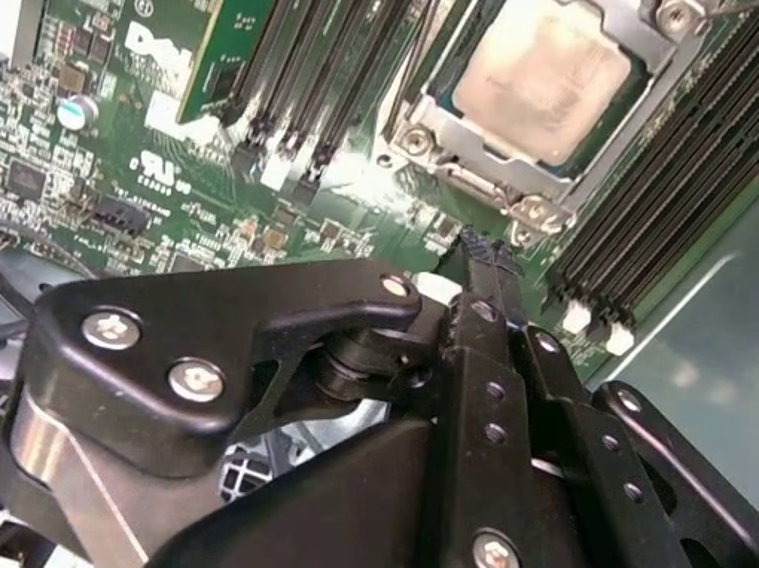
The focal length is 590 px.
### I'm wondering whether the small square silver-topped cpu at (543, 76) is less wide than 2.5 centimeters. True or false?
False

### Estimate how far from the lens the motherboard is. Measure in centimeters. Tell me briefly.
The depth is 15 centimeters.

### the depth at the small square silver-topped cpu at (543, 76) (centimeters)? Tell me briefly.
Depth: 17 centimeters.

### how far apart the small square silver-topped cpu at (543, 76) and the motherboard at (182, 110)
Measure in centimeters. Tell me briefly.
My estimate is 10 centimeters.

